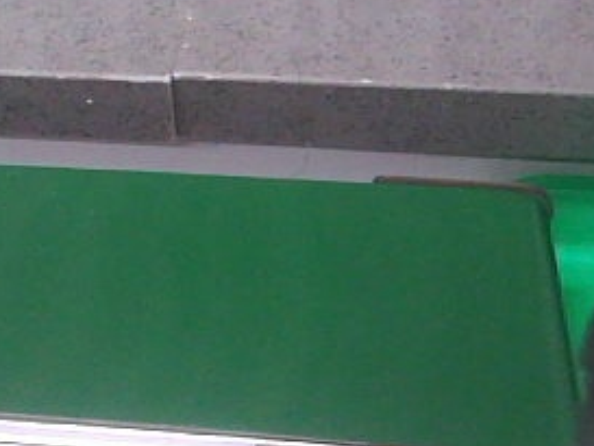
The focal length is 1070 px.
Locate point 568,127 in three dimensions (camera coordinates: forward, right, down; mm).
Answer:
(520, 129, -46)

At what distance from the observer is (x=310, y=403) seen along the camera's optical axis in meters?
0.399

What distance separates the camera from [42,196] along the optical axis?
1.583 feet

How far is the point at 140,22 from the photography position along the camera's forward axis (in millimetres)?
560

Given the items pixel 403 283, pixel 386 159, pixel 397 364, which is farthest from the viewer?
pixel 386 159

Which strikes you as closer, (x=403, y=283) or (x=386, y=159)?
(x=403, y=283)

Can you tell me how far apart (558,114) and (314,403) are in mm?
204

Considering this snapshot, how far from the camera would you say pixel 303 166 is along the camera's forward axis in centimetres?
55.0

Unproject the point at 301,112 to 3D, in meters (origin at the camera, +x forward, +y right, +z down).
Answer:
(0.528, 0.002, -0.055)

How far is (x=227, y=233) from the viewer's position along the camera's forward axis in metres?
0.466

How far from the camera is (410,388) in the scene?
40.5 centimetres

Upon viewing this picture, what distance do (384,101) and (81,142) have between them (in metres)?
0.156

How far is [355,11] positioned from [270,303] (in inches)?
7.96

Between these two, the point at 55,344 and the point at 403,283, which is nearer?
the point at 55,344

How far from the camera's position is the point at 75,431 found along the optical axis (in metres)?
0.390

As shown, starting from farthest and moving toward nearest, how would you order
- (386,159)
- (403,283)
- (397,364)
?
(386,159)
(403,283)
(397,364)

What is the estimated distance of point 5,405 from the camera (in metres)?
0.395

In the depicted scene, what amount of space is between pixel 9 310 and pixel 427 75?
227 millimetres

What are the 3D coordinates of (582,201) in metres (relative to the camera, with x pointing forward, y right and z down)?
(0.557, 0.144, -0.012)

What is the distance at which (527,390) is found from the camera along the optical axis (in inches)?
16.01

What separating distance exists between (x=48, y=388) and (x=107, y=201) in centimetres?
10.7

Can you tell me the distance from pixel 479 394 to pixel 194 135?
0.210 meters
